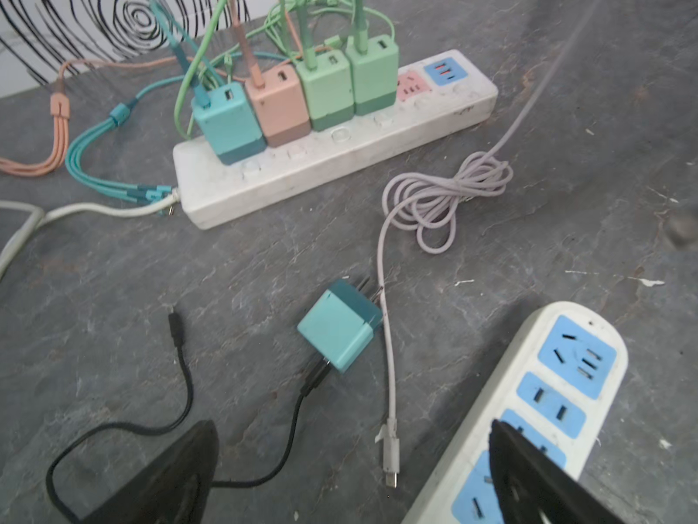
<question>With x increasing rightward in the image, would sorting the list [the small adapter located at (325, 75), the long power strip located at (552, 386)] by ascending x leave it unchanged?</question>
<answer>yes</answer>
<question>Would a line sliding down from the top of the photo reach the small adapter located at (325, 75) before the teal plug located at (339, 324)?</question>
<answer>yes</answer>
<question>Cropping away the half of the image without the long power strip located at (552, 386), which half would be kept, right or left?</question>
<answer>right</answer>
